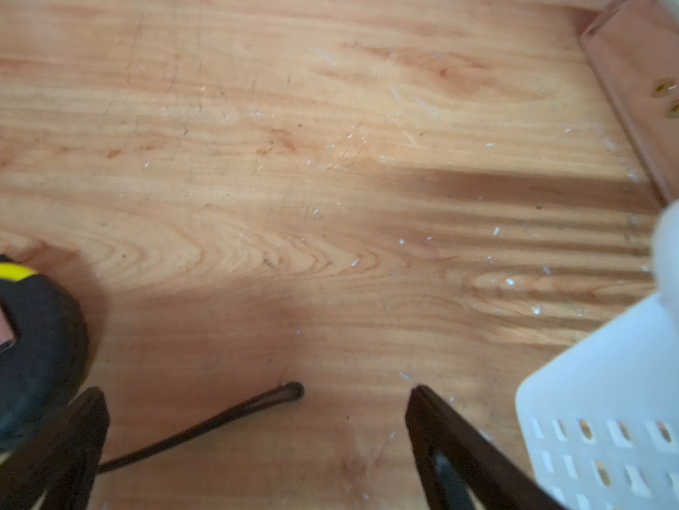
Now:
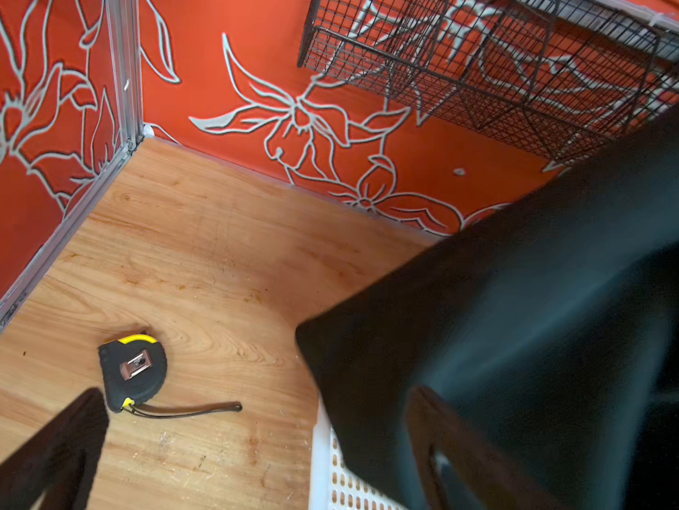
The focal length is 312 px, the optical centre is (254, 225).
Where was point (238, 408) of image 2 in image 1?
[295, 391]
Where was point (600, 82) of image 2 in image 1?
out of view
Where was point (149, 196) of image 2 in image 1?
[27, 10]
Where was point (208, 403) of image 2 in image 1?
[217, 399]
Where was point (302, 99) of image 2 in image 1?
out of view
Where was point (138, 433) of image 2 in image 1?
out of view
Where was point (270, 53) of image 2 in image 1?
out of view
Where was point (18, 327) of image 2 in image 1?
out of view
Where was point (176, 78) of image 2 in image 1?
out of view
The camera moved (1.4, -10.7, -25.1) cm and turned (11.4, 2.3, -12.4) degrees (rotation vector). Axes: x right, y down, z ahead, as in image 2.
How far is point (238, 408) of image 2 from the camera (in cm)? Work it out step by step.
Same point in image 1: (295, 391)
Lens distortion: small, but non-square pixels can throw off triangulation
Depth ≈ 37.8 cm
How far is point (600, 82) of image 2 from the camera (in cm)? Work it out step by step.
Same point in image 1: out of view, so can't triangulate
Depth ≈ 41.3 cm
